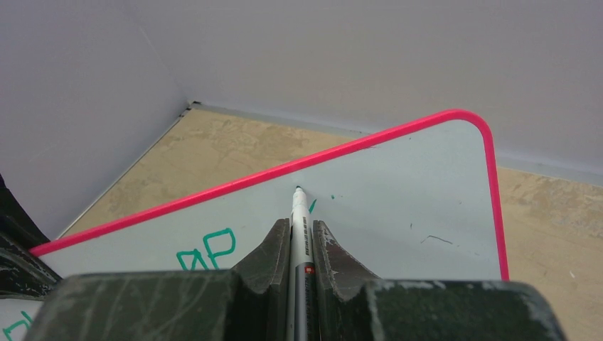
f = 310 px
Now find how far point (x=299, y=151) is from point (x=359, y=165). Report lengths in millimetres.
~422 millimetres
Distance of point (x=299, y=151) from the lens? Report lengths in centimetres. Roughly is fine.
~61 centimetres
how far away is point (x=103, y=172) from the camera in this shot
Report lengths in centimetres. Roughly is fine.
~73 centimetres
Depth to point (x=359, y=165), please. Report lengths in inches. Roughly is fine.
~8 inches
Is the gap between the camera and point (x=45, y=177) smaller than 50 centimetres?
No
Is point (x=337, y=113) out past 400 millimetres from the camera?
Yes
